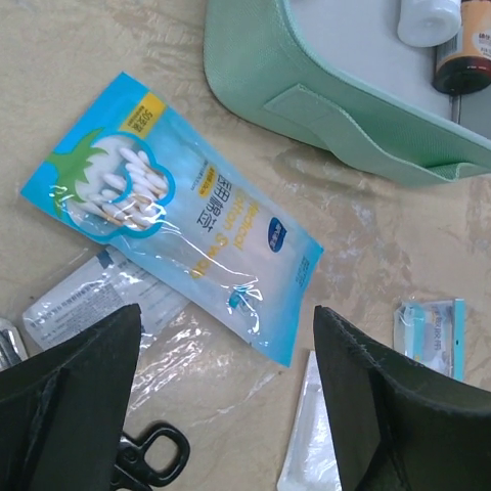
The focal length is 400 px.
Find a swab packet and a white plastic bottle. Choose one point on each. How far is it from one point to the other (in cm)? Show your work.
Swab packet: at (133, 178), depth ≈ 20.6 cm
White plastic bottle: at (429, 23), depth ≈ 30.3 cm
Offset across the image ≈ 24.1 cm
Depth offset = 30.3 - 20.6 = 9.7 cm
Distance = √(offset across the image² + depth offset²) = √(24.1² + 9.7²) = 26.0 cm
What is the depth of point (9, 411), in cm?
6.5
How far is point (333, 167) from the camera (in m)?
0.299
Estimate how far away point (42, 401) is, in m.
0.075
